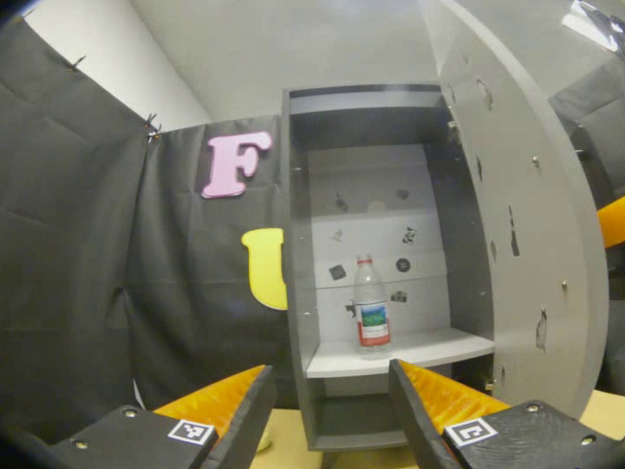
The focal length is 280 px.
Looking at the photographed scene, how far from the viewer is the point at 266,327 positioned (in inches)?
35.61

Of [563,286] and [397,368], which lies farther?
[563,286]

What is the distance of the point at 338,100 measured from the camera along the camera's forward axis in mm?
586

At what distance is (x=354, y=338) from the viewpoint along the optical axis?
718 millimetres

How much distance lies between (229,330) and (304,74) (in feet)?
8.256

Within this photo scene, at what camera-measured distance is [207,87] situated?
7.788 ft

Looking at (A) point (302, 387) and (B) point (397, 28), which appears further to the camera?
(B) point (397, 28)

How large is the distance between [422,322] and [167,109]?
2.474 m

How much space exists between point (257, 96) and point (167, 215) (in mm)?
2197

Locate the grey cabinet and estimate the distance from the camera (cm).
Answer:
(298, 258), 52.6 cm

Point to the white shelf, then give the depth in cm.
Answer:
(411, 352), 50.9 cm

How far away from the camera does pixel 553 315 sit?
251mm

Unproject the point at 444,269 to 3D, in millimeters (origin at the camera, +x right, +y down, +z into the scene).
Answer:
(379, 117, 733)

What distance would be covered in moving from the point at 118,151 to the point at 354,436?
4.715ft

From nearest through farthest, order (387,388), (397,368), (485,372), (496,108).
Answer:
(397,368) → (496,108) → (485,372) → (387,388)

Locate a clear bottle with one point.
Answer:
[371, 307]

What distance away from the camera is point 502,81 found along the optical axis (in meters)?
0.298

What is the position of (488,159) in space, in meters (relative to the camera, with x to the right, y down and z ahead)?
(0.320, -0.153, 0.416)

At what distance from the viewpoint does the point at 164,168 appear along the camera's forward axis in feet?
3.691

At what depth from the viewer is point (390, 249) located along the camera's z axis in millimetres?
770
